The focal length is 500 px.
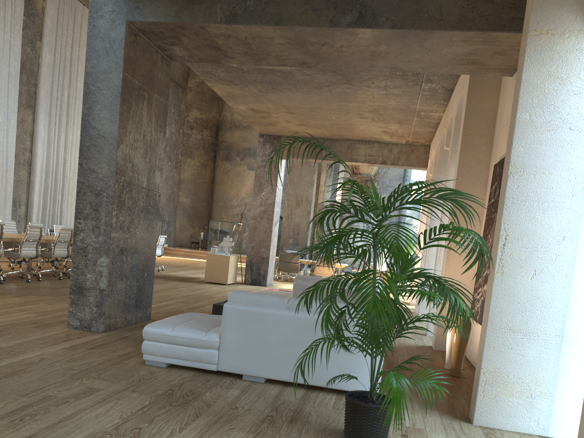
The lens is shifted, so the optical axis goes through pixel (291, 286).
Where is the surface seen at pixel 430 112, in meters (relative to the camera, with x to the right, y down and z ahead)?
(2.56, -3.22, 9.24)

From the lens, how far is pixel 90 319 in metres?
5.45

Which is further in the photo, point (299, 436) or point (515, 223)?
point (515, 223)

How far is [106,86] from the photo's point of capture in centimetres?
524

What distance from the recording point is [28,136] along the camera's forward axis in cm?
1589

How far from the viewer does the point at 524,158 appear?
3.48 meters

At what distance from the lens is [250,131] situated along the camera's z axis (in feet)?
86.6

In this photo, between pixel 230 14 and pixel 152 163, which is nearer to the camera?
pixel 230 14

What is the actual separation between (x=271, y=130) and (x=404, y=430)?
10.1 m

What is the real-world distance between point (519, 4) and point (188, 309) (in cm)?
567

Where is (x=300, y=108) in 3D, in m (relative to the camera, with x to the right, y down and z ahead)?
(0.17, -3.53, 9.91)

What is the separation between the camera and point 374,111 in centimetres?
960

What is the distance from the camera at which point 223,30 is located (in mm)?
5128

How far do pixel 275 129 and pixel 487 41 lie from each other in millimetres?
7797

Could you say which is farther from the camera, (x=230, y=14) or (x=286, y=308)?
(x=230, y=14)

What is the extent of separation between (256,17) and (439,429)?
4136mm

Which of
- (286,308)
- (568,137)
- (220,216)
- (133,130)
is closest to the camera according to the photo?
(568,137)

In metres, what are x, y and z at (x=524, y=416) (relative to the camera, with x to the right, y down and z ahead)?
(1.67, 0.92, 3.58)

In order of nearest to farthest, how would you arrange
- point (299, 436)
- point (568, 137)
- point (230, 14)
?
point (299, 436), point (568, 137), point (230, 14)

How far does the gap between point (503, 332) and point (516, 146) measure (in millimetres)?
1304

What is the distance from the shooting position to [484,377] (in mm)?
3618

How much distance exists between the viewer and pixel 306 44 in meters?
5.27

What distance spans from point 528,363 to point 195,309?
527cm
